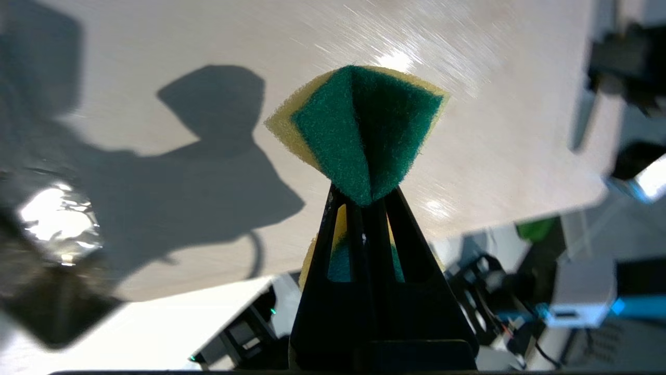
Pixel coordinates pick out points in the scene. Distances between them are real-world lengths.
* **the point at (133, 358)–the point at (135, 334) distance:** 2.6cm
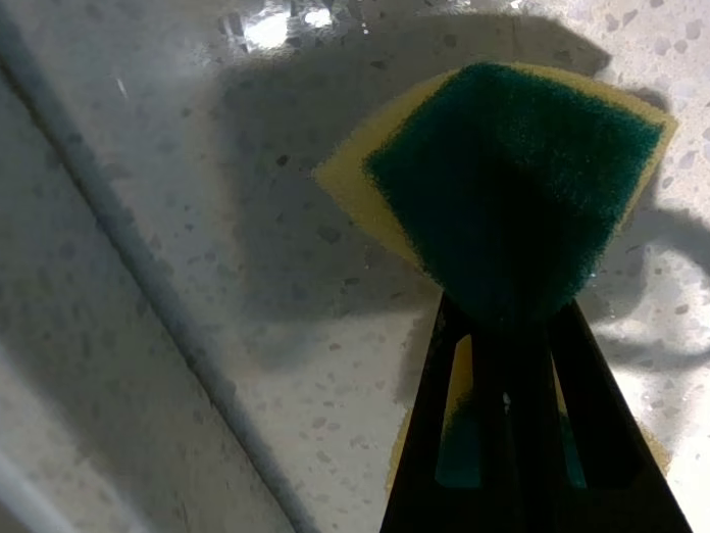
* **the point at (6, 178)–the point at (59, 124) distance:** 2.0cm
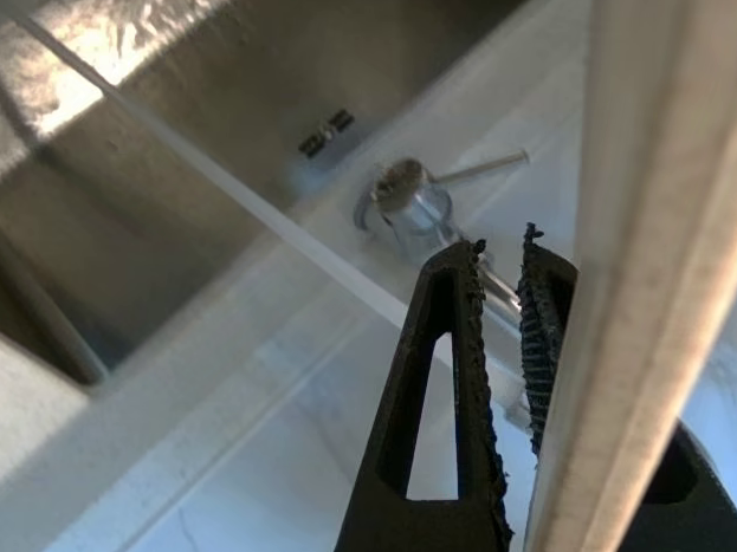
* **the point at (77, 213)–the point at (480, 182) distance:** 32.6cm
